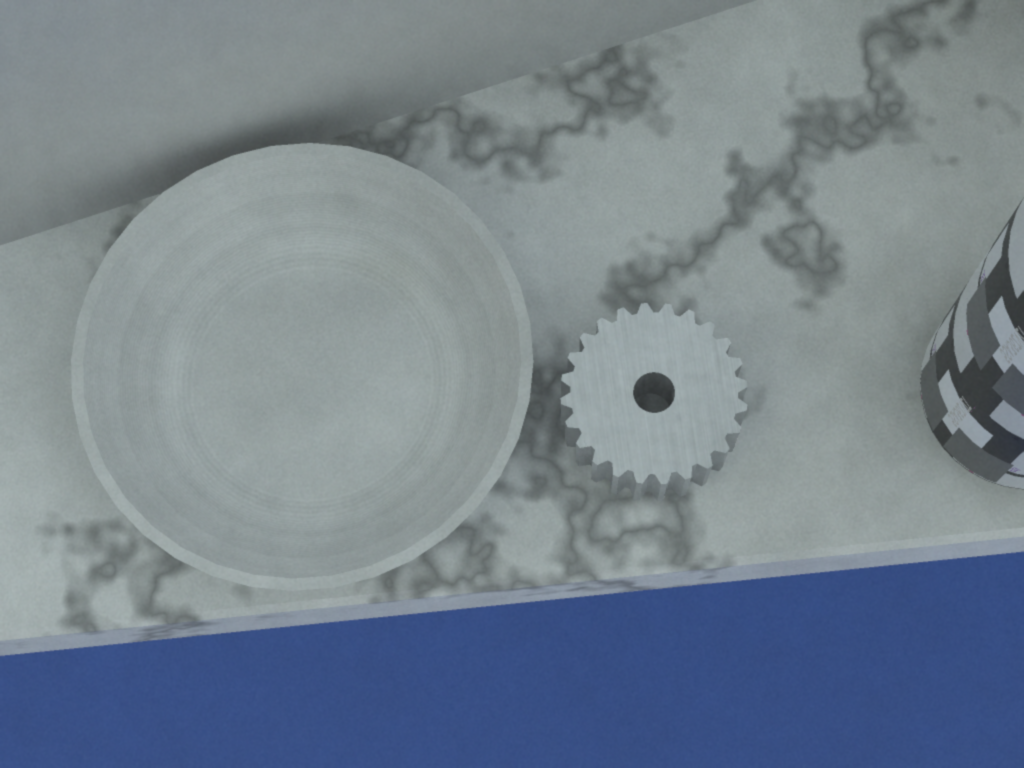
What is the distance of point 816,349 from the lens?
526 mm

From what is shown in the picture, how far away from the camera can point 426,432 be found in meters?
0.518

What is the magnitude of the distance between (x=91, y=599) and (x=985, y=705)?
0.962 meters

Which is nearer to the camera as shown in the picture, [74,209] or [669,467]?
[669,467]

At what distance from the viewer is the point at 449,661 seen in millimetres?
1376

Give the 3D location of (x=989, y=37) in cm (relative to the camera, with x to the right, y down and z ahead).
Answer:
(13.0, -9.4, 54.7)

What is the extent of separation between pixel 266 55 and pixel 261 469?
10.7cm

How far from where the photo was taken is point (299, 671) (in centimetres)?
137.7

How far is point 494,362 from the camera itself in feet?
1.678

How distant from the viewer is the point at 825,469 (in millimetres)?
518

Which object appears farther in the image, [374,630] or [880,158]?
[374,630]

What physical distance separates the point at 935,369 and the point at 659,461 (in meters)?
0.072

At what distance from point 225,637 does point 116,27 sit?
3.207 feet

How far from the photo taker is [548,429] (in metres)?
0.523

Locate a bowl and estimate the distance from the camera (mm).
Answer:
(301, 366), 524 mm

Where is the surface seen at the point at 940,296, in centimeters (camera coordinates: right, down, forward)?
(11.3, -2.3, 52.9)

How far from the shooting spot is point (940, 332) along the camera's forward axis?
498 millimetres

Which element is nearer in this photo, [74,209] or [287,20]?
[287,20]
